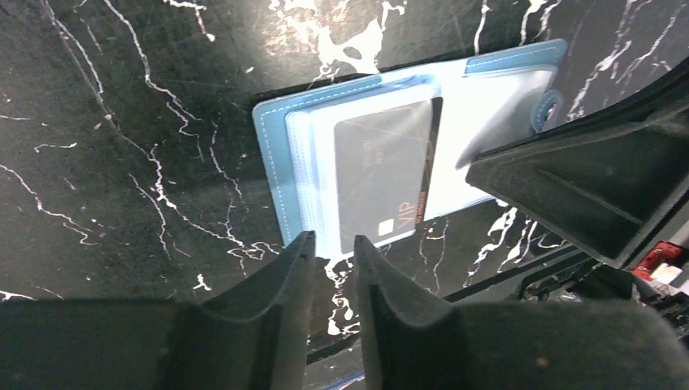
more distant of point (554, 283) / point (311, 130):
point (554, 283)
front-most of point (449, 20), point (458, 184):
point (449, 20)
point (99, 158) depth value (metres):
0.136
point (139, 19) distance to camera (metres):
0.113
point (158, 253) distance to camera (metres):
0.175
